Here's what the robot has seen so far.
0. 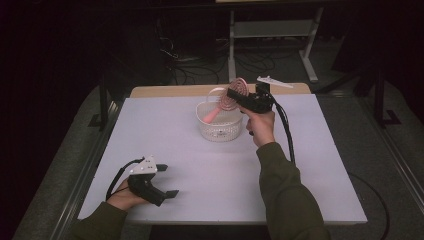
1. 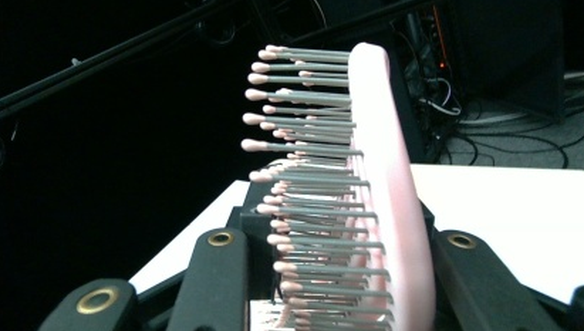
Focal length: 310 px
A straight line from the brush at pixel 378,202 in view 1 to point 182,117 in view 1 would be 106 cm long.
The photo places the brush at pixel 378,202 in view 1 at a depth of 6 cm.
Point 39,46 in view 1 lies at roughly 76 cm from the camera.
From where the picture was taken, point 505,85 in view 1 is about 133 cm away.
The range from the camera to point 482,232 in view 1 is 28 cm.
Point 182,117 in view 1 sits 104 cm from the camera.
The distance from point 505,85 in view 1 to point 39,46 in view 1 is 166 cm.
